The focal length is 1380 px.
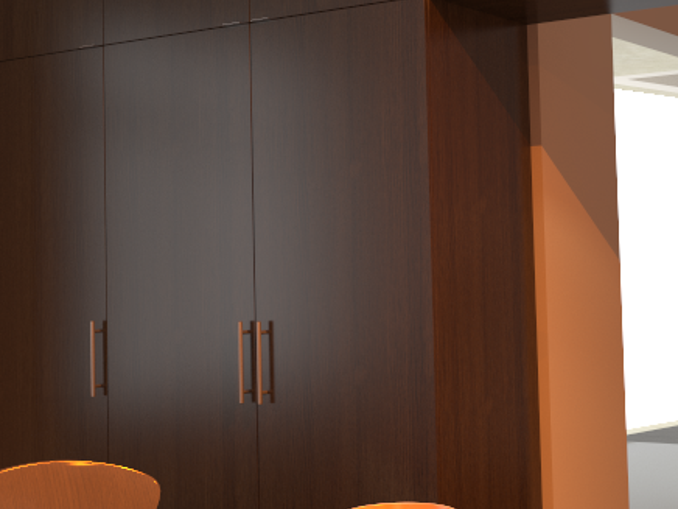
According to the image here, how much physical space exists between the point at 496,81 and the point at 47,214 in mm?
1666

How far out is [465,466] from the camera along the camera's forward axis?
161 inches

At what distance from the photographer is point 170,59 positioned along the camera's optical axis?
4526 mm

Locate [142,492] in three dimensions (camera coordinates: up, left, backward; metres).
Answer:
(-0.40, 0.33, -2.36)

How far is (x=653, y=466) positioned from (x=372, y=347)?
18.6 feet

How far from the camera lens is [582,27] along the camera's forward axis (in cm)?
475

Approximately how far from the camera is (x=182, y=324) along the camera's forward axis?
4497mm

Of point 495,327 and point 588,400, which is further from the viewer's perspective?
point 588,400

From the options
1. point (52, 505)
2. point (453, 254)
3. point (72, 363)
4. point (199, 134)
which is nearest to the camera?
point (52, 505)

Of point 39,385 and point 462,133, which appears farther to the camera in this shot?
point 39,385

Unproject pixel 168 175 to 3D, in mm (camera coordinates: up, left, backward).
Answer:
(262, 560, -4528)

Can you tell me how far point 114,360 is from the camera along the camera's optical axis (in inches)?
184

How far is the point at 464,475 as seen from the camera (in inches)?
160

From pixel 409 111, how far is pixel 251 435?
1.14m

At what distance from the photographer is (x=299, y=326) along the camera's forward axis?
166 inches

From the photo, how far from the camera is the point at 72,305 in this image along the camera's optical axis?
478 centimetres

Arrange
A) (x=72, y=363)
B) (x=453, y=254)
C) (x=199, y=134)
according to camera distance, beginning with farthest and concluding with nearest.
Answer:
1. (x=72, y=363)
2. (x=199, y=134)
3. (x=453, y=254)

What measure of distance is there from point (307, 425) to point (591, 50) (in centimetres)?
169

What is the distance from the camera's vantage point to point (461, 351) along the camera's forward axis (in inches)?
160

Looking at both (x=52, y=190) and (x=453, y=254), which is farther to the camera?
(x=52, y=190)

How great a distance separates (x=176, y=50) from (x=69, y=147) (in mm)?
578

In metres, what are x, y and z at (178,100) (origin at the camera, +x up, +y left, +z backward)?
(0.51, 0.53, -4.51)

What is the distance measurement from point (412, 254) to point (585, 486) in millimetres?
1185
